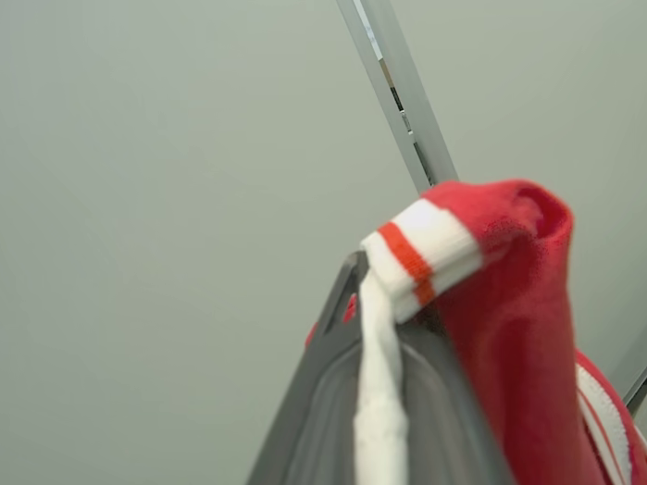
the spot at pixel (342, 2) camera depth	59 cm
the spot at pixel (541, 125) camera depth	77 cm
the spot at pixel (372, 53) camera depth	62 cm
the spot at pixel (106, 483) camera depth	46 cm
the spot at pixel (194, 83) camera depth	51 cm
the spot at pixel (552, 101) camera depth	79 cm
